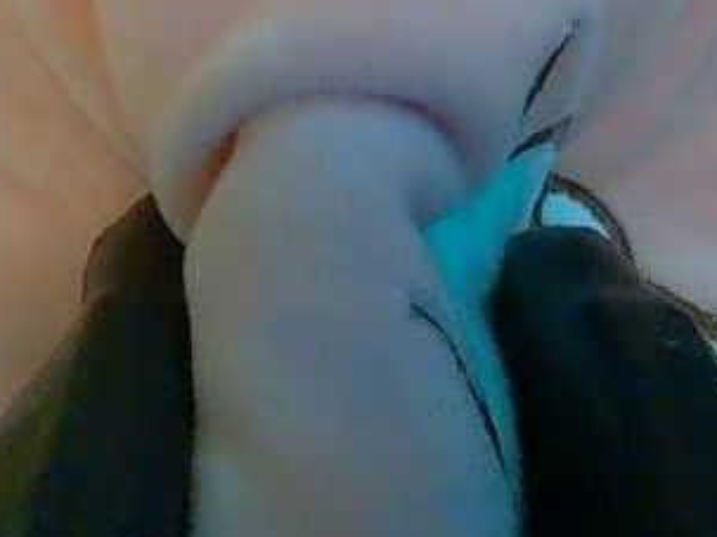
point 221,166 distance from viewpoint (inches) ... 2.8
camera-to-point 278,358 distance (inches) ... 2.5
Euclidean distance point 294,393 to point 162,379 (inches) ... 0.4
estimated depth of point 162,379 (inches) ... 2.6
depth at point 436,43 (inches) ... 2.6
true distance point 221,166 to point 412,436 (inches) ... 0.9
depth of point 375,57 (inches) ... 2.6
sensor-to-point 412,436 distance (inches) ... 2.5
